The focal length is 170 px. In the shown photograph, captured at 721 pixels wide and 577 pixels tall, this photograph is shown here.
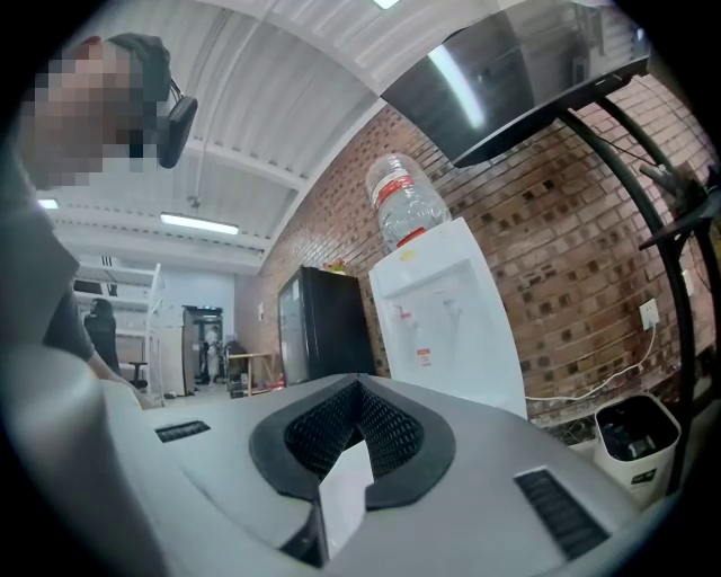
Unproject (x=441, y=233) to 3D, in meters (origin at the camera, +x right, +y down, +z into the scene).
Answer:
(0.192, -0.125, 0.376)

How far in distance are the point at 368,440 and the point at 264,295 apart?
311.3 centimetres

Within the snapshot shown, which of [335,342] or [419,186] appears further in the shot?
[335,342]

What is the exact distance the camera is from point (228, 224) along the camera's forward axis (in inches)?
85.51

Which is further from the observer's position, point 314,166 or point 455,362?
point 314,166

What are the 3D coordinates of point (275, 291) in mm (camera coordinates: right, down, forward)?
(-1229, 74, 2302)

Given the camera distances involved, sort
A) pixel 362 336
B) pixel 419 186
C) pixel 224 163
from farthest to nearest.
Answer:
pixel 224 163 > pixel 362 336 > pixel 419 186

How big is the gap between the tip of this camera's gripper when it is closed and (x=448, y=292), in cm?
35.3

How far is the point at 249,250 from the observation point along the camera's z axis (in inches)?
127.16

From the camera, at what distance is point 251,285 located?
11.551 ft

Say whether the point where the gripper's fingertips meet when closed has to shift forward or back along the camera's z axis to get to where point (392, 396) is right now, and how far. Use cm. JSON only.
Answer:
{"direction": "back", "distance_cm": 2.0}

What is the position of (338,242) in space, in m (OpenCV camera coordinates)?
(-0.182, -0.355, 1.361)

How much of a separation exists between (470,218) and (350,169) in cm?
118.5

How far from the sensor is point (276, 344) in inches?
83.02

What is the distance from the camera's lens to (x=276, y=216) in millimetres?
2687

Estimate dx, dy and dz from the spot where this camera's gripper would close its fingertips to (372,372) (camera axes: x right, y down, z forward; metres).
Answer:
(0.073, 0.443, 0.808)

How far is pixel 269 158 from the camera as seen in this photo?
1.78 m

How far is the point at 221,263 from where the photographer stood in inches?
113.03

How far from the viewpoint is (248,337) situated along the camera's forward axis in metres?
3.44

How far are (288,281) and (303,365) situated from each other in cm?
47.7

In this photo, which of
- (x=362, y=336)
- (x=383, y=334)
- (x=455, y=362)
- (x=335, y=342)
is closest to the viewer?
(x=455, y=362)

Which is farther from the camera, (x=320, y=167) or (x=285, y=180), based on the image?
(x=285, y=180)

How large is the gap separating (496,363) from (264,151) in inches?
110.13

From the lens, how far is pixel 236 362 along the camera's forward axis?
3085 mm

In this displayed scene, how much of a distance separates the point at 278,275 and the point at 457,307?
2.36 m

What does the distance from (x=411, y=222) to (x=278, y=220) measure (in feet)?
9.66

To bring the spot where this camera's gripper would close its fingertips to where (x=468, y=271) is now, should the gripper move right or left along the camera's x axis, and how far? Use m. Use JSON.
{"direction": "right", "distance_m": 0.245}
